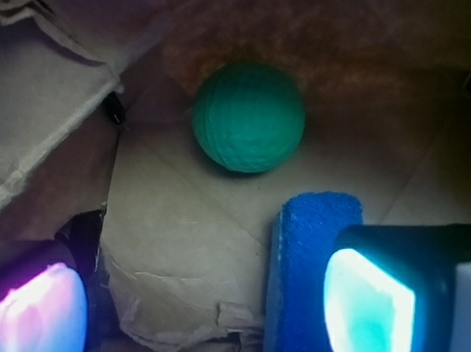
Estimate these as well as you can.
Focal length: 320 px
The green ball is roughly 39 mm across.
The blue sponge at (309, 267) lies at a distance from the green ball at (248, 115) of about 48 mm.
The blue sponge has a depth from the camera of 84 mm.
